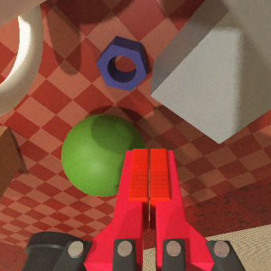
| left/right shift for the block at [255, 49] | 1.7 in to the right |
| the nut at [120, 76] lateral position vs fingertips | 0.7 in to the left |
| left/right shift for the ball at [99, 153] | 1.1 in to the left |
| forward gap from the gripper tips along the tool axis to the block at [255, 49] | 0.6 in |
